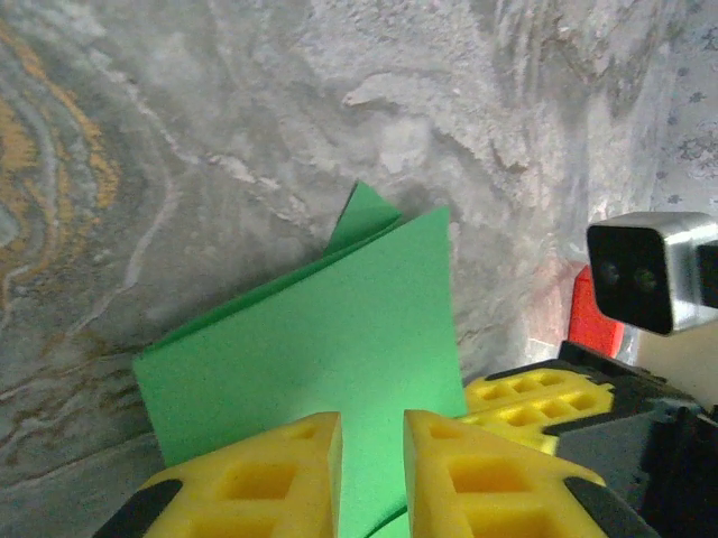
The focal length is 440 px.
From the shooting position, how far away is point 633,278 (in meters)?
0.168

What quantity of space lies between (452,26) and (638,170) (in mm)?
337

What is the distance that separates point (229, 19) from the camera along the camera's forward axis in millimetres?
80

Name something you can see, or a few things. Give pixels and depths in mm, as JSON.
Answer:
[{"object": "small red block", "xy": [588, 319], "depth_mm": 306}, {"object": "green paper", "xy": [325, 348], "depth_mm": 109}]

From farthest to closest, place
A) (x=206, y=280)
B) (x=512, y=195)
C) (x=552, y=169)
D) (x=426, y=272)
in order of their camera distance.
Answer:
(x=552, y=169), (x=512, y=195), (x=426, y=272), (x=206, y=280)

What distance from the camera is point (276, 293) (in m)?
0.097

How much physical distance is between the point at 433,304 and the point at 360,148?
0.178 feet

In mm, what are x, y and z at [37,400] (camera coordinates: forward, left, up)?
(69, 52, -21)

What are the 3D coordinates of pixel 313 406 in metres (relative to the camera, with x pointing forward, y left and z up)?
(0.109, 0.013, -0.034)

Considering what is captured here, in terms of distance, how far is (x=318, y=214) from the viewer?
107 millimetres

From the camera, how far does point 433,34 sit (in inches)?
4.93

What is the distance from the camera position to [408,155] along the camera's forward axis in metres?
0.129

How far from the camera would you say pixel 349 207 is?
0.373 feet

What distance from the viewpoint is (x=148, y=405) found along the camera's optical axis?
0.078 meters

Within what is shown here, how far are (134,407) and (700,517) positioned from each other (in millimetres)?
170

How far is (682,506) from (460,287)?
0.339 ft

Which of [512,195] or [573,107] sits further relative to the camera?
[573,107]

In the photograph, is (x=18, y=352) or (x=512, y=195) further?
(x=512, y=195)
